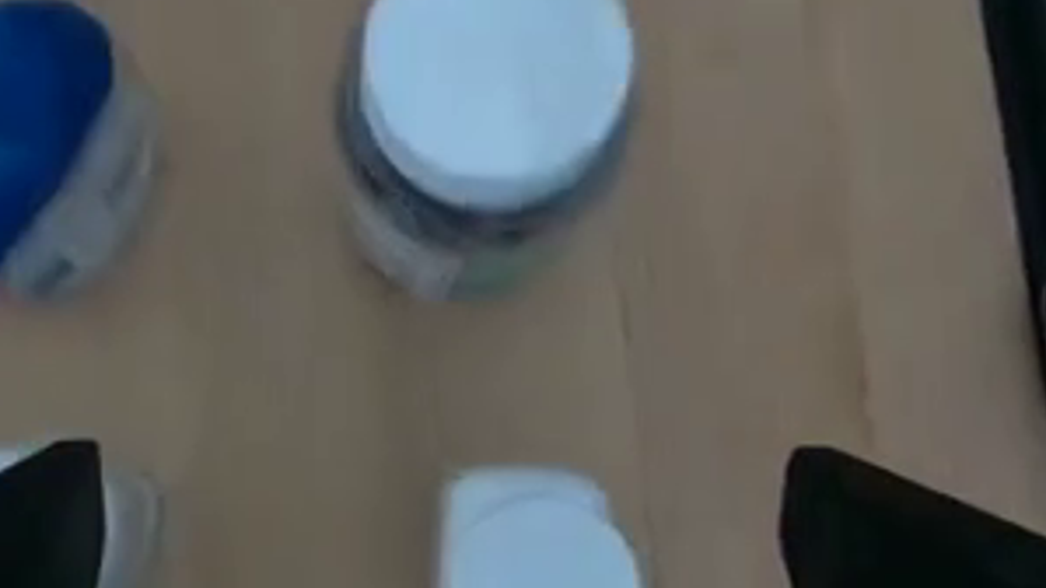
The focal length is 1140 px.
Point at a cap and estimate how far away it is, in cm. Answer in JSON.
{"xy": [498, 36], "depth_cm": 21.0}
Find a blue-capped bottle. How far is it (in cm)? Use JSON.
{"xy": [15, 110], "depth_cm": 23.8}
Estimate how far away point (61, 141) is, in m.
0.244
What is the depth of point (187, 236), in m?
0.325
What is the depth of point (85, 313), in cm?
32.3
